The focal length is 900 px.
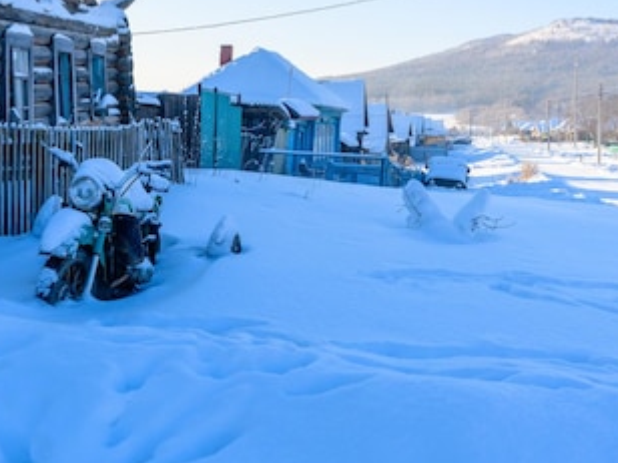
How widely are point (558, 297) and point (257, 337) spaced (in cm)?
307

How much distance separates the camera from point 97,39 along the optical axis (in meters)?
19.7

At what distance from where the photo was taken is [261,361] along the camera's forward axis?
177 inches

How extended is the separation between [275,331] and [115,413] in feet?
5.93

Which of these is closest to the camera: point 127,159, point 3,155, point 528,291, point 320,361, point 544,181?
point 320,361

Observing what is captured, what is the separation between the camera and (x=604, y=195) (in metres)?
34.0

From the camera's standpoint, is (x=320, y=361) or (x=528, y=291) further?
(x=528, y=291)

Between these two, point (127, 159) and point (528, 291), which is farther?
point (127, 159)

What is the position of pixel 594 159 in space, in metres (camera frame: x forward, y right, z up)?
(79.43, 24.81, 6.26)

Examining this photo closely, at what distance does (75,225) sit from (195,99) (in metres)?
20.0

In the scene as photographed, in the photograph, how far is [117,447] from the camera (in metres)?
3.66

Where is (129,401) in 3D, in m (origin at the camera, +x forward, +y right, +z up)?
(4.01, -0.81, -0.76)

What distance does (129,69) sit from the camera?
21.0 m

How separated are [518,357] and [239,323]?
5.93 feet

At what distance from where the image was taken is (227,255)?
8.34m

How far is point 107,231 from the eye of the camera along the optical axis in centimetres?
729

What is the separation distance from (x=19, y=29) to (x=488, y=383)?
46.8ft

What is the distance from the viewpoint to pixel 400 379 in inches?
160

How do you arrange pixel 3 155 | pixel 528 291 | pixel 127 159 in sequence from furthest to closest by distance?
1. pixel 127 159
2. pixel 3 155
3. pixel 528 291

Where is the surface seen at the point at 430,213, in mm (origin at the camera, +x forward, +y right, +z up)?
(11414, 1522, 224)

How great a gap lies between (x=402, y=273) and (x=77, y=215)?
2.90 metres

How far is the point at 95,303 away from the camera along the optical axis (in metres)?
7.11

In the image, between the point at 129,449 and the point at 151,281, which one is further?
the point at 151,281
